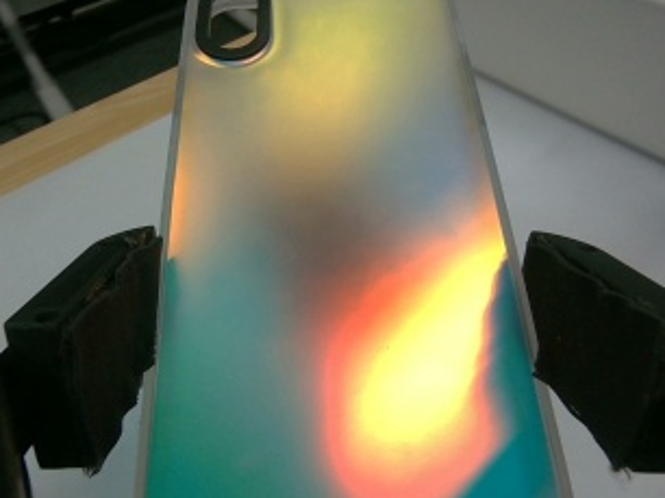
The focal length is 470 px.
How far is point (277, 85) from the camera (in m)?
0.109
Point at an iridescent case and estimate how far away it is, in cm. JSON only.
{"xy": [344, 386], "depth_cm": 8.5}
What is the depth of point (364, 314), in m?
0.089
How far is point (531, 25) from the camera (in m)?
0.325
